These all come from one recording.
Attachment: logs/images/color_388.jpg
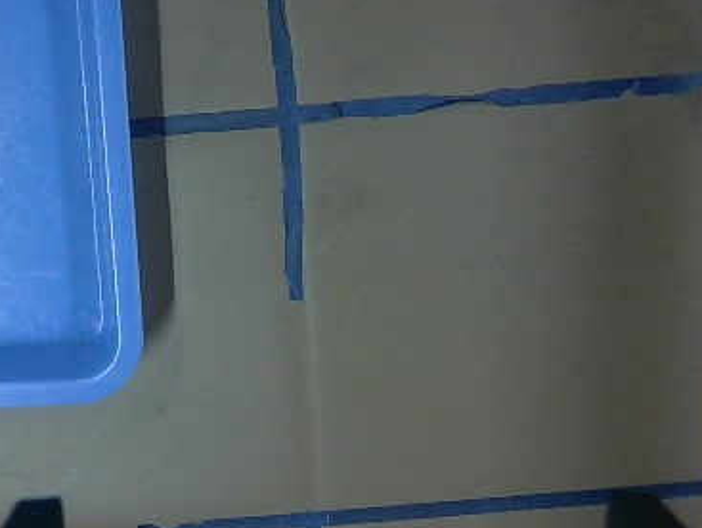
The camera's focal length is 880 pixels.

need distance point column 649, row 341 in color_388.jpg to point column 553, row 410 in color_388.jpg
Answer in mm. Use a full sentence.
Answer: The actual distance between point column 649, row 341 in color_388.jpg and point column 553, row 410 in color_388.jpg is close to 65 mm.
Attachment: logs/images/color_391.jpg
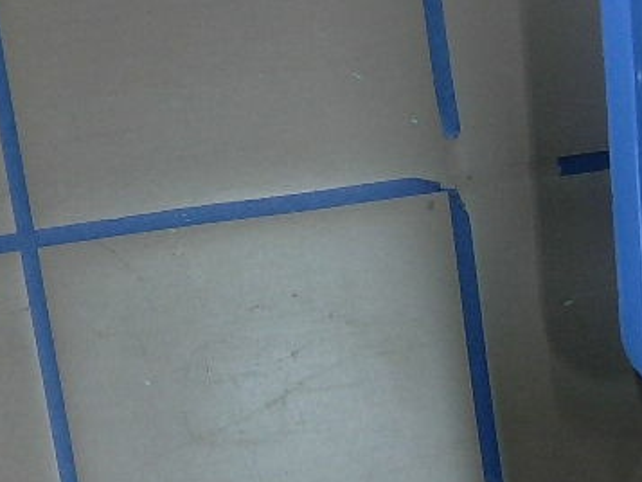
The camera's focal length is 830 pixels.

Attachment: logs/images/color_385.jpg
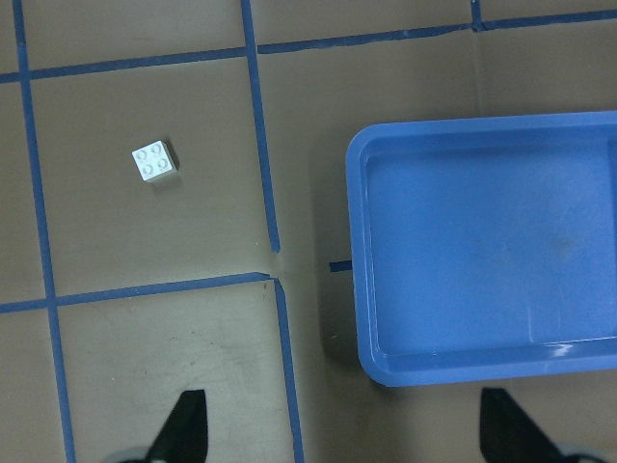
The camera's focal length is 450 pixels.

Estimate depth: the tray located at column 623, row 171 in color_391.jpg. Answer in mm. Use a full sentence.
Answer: The tray located at column 623, row 171 in color_391.jpg is at a depth of 402 mm.
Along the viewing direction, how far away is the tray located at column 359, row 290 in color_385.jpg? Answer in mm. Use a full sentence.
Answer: The range from the camera to the tray located at column 359, row 290 in color_385.jpg is 450 mm.
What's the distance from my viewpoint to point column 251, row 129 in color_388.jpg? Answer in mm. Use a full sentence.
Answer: The camera's distance to point column 251, row 129 in color_388.jpg comes out to 451 mm.
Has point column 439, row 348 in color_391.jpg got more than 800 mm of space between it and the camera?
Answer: no
